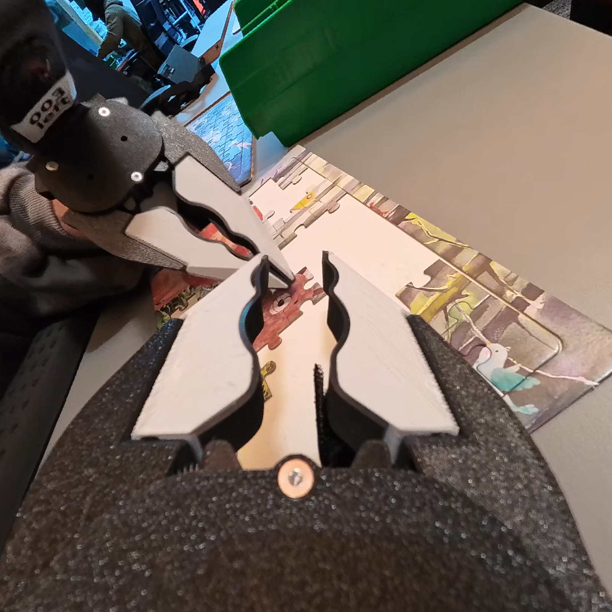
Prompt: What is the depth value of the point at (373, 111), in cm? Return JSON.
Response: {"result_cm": 26.9}

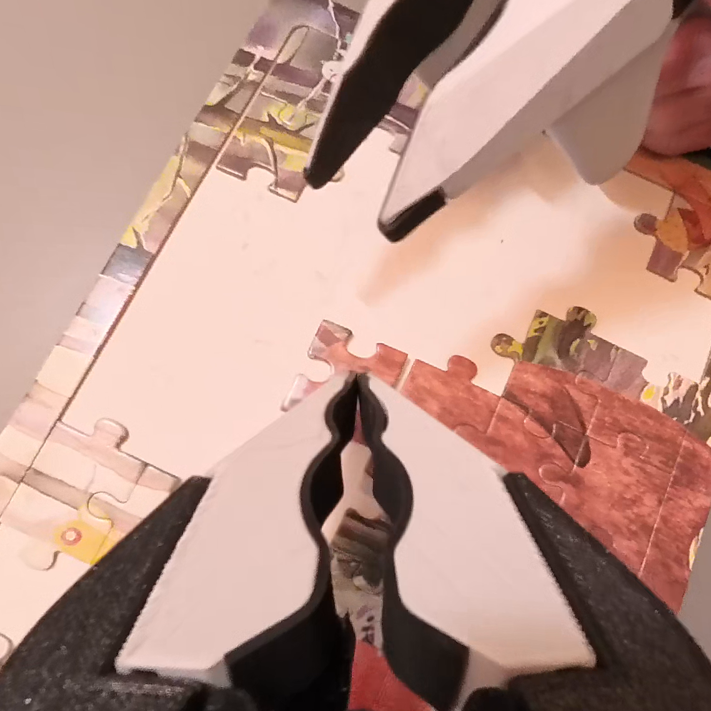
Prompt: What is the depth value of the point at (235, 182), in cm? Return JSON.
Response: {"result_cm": 18.9}

